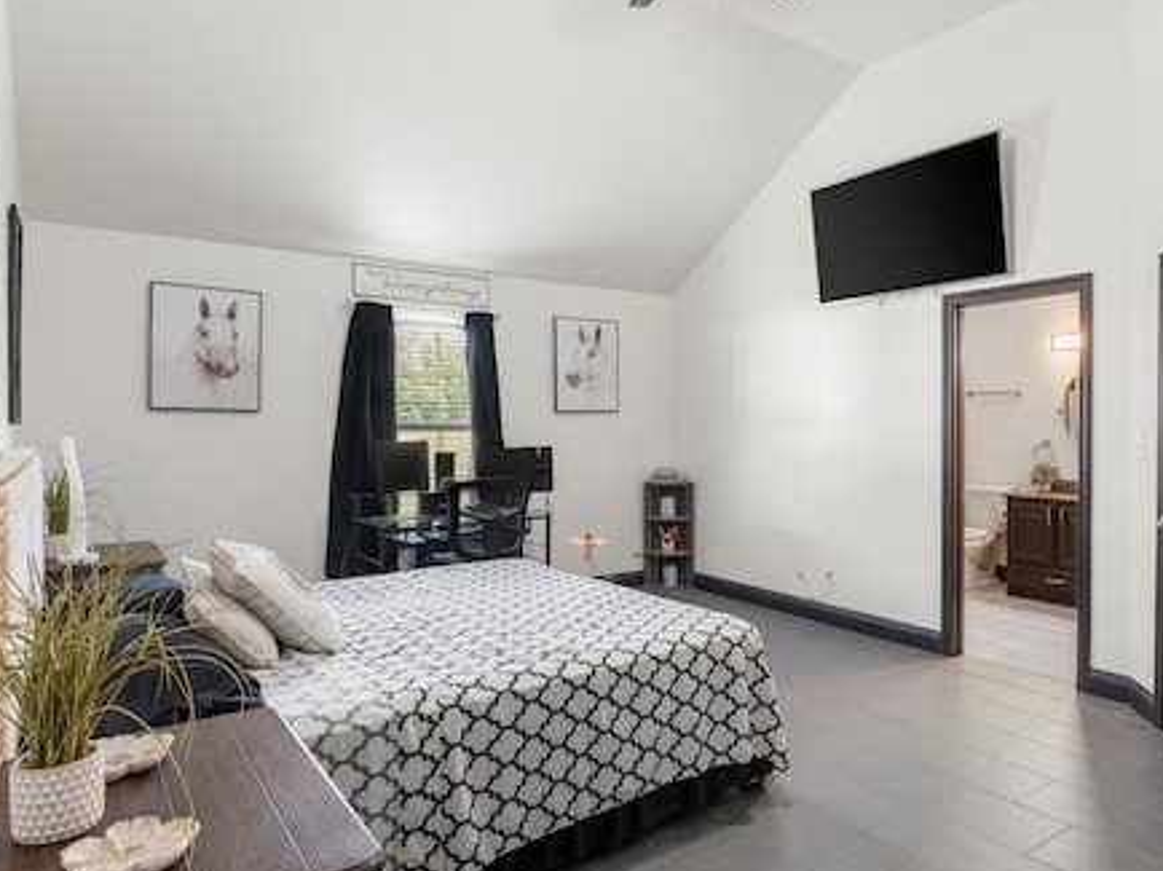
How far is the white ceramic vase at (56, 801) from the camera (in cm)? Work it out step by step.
Endpoints: (98, 747), (13, 841)
True size ~ 18.9 cm
Size in the image = sqrt((98 - 13)**2 + (841 - 747)**2) = 127 px
Focal length ~ 800 px
Depth = focal length * true size / size in the image = 800 * 18.9 / 127 = 119.1 cm
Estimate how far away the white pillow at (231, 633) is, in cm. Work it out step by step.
Endpoints: (185, 590), (277, 664)
True size ~ 35.5 cm
Size in the image = sqrt((277 - 185)**2 + (664 - 590)**2) = 118 px
Depth = focal length * true size / size in the image = 800 * 35.5 / 118 = 240.7 cm
